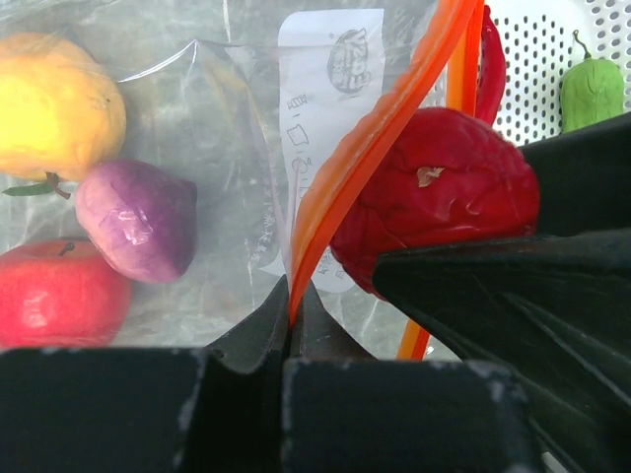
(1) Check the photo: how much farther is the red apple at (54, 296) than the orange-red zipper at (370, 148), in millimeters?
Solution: ~100 mm
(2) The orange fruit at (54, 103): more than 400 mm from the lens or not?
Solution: no
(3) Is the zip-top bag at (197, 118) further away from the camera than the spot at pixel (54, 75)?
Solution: yes
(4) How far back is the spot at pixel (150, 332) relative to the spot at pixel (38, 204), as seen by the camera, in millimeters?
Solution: ~41 mm
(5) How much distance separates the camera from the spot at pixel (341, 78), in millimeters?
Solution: ~303 mm
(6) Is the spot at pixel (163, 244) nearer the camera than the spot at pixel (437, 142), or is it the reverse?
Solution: the spot at pixel (437, 142)
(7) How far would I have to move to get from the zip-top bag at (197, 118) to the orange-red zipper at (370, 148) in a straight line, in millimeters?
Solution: ~203 mm
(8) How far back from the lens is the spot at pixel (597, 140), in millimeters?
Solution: ~123 mm
